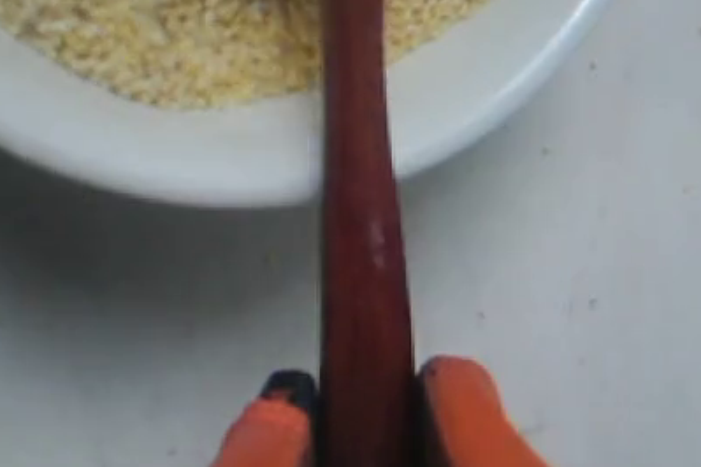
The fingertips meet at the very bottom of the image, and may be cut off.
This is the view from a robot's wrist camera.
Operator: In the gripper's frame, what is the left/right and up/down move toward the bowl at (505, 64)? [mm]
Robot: Right 19 millimetres; up 49 millimetres.
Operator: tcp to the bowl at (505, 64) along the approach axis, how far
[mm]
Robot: 19 millimetres.
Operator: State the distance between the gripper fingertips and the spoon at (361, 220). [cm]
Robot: 3.5 centimetres.
